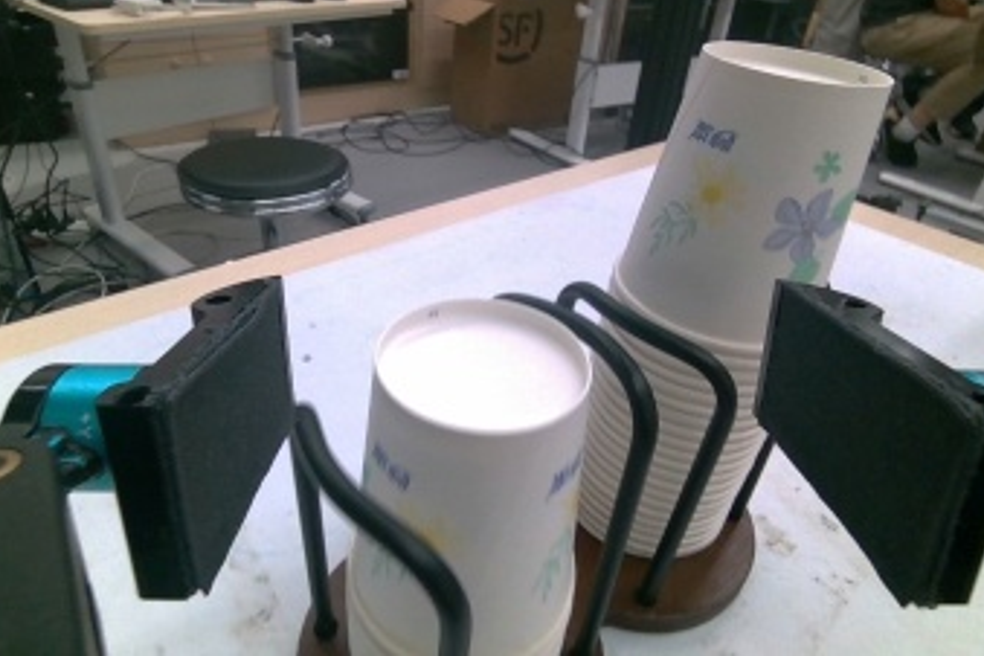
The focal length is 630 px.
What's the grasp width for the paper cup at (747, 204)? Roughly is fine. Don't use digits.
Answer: five centimetres
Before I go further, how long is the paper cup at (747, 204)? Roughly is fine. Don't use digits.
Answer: ten centimetres
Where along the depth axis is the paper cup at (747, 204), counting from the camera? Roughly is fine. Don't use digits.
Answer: eighteen centimetres
